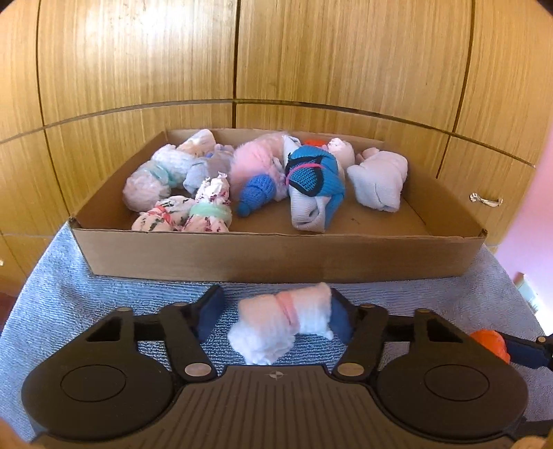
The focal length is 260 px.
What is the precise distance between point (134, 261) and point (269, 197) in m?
0.126

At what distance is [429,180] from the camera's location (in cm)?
23.7

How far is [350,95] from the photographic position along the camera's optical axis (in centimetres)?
30.5

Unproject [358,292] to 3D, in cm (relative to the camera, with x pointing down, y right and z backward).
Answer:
(3.9, 5.2, -16.4)

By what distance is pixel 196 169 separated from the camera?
0.213 m

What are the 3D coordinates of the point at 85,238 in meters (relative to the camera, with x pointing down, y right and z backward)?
(0.003, -0.122, -0.130)

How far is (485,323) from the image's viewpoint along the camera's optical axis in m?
0.144

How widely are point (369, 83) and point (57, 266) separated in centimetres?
40.1

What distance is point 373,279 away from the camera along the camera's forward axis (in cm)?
17.1

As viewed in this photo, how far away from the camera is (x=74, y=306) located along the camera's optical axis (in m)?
0.126

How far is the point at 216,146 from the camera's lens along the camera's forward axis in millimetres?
281

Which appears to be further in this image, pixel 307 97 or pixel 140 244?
pixel 307 97

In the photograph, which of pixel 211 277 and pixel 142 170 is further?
pixel 142 170

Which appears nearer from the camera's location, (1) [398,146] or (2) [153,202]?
(2) [153,202]

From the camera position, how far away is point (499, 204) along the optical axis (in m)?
0.430

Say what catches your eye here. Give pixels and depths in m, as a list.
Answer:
- cardboard box [277, 256]: 0.148 m

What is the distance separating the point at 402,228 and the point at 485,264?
0.095 m

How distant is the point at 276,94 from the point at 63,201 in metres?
0.390
